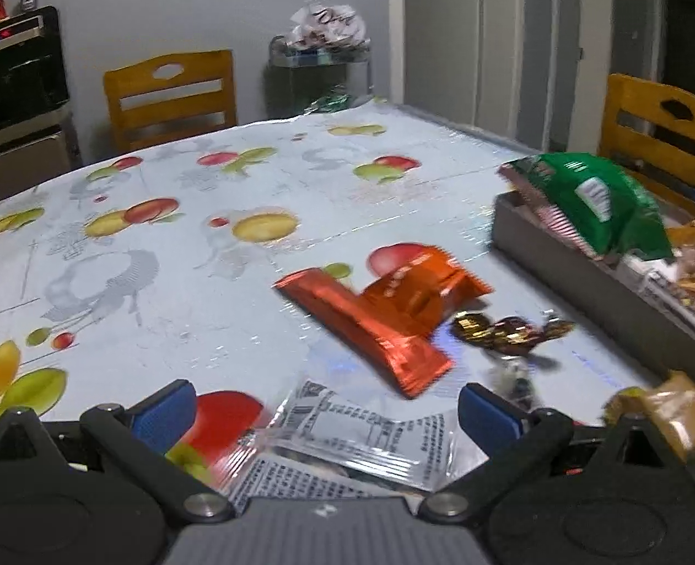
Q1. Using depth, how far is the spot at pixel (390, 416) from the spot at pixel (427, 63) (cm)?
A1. Estimated: 279.9 cm.

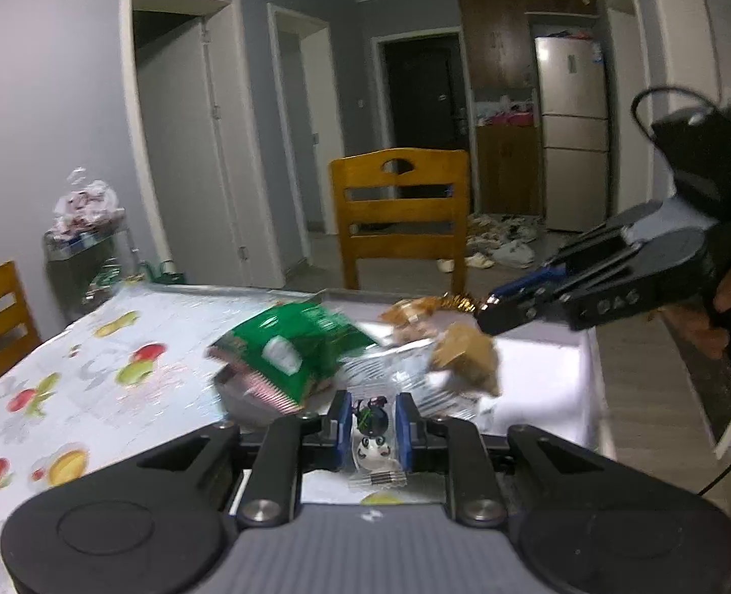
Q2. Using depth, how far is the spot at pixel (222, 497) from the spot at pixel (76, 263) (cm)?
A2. Estimated: 152.1 cm.

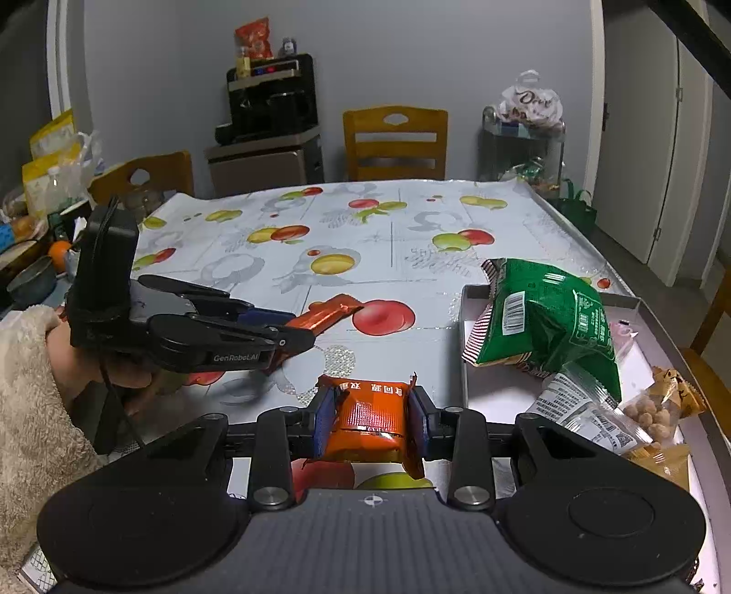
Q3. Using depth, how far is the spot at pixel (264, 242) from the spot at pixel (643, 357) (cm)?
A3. Estimated: 50.6 cm.

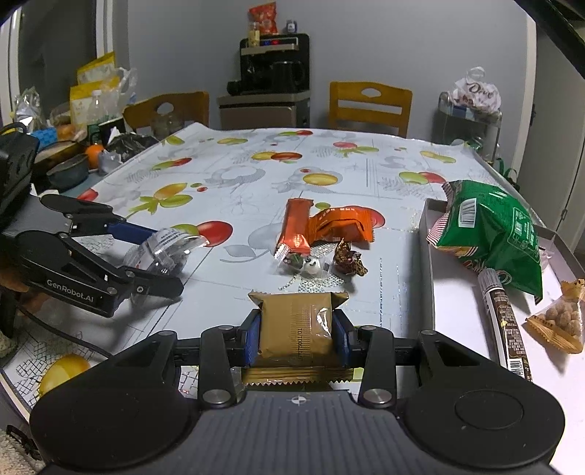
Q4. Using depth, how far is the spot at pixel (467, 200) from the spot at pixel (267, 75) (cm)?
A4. Estimated: 143.1 cm.

